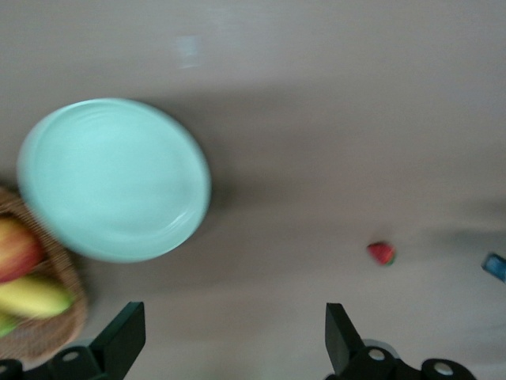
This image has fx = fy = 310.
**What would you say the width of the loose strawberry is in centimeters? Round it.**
~4 centimeters

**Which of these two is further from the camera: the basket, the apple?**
the basket

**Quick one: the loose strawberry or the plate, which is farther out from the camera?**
the loose strawberry

